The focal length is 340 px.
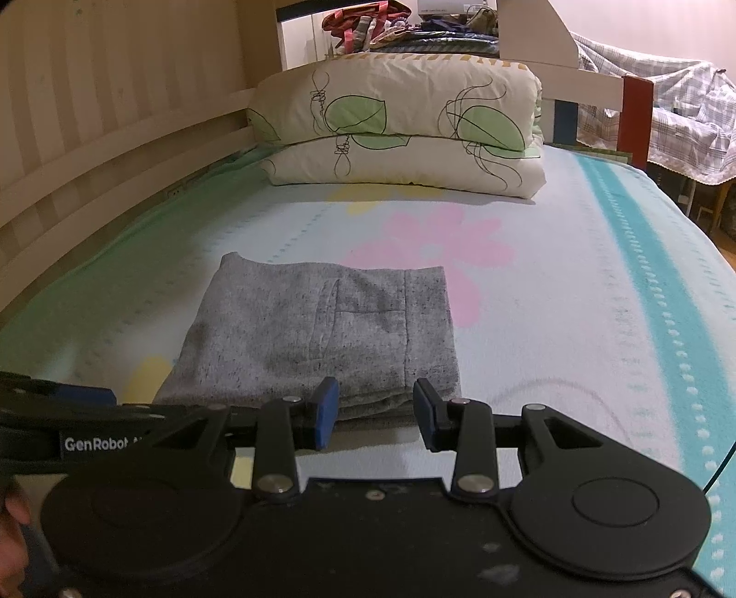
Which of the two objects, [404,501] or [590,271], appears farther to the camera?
[590,271]

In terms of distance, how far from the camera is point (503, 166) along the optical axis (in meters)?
0.58

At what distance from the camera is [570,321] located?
0.34m

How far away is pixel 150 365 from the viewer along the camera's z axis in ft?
1.08

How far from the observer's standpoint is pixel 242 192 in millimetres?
781

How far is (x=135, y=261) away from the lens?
1.799 feet

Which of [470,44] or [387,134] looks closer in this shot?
[387,134]

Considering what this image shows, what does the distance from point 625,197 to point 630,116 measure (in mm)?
429

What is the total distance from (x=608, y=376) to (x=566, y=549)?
11.77 inches

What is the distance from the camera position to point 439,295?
0.34 metres

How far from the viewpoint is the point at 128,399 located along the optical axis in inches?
11.36

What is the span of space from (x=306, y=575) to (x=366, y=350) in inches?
9.92

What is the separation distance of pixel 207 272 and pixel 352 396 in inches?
13.75

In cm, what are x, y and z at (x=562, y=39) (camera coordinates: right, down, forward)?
(54.1, -78.6, 66.6)

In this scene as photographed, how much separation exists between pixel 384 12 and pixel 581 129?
3.589ft

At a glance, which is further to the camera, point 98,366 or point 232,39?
point 232,39

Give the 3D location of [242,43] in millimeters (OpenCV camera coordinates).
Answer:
(-527, -1016, 954)

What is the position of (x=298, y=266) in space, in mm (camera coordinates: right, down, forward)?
(-88, -44, 369)

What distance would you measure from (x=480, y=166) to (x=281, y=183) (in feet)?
1.54

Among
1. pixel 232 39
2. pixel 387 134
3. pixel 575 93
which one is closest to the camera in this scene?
pixel 387 134

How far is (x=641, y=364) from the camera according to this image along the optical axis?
26.8 cm

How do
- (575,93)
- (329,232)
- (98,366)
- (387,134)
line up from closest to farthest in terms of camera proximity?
(98,366)
(329,232)
(387,134)
(575,93)

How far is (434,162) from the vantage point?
0.62 metres
